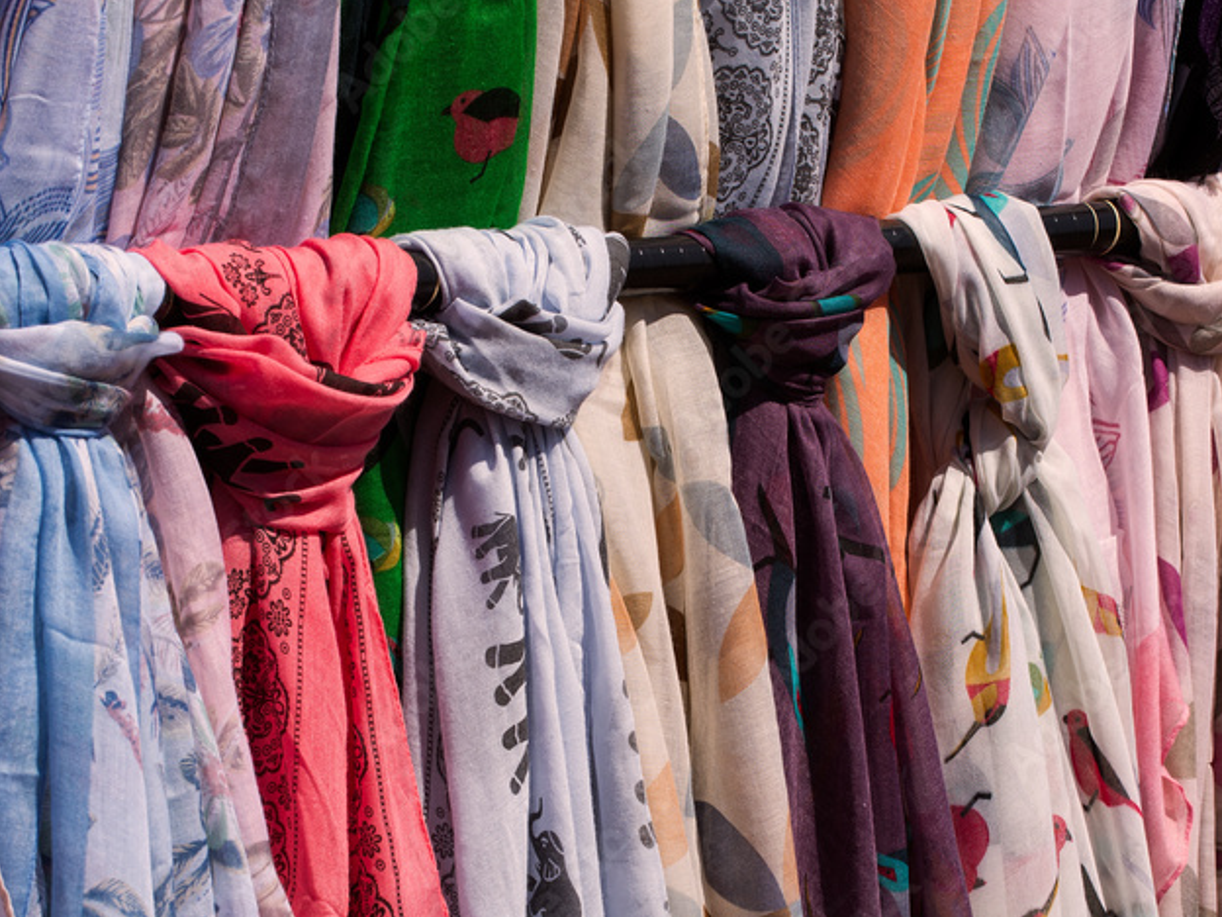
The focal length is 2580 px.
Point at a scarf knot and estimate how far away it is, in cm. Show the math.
Pixel: (995, 336)
Opposite edges: (984, 194), (1007, 504)
Apparent size = √((1007 − 984)² + (504 − 194)²) = 311 px
Real size ≈ 21.1 cm
Depth = focal length × real size ÷ apparent size = 2580 × 21.1 ÷ 311 = 175.0 cm
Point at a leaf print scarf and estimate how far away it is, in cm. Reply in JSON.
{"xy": [709, 720], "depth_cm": 165.8}
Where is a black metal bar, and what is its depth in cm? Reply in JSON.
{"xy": [700, 267], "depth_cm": 164.1}
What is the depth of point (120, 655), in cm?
141.2
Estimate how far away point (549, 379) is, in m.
1.558
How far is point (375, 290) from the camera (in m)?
1.493
